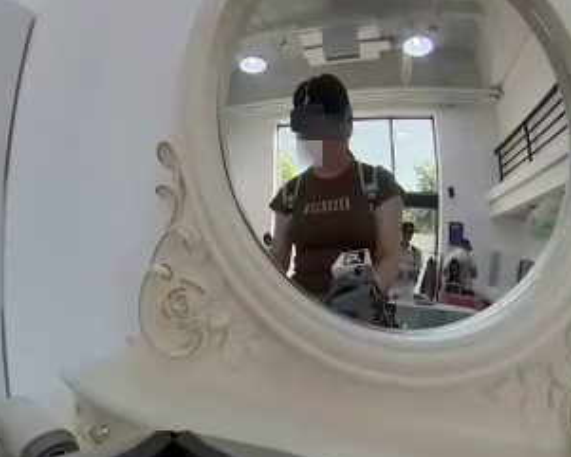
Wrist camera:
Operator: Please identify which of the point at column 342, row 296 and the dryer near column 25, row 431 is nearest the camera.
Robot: dryer near column 25, row 431
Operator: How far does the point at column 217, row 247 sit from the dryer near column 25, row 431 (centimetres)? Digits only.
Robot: 29.9
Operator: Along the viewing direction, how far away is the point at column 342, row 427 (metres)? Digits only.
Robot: 0.266
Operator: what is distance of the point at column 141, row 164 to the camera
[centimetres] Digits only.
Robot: 46.0
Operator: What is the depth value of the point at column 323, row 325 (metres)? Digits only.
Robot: 0.301
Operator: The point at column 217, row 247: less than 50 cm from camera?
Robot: Yes.
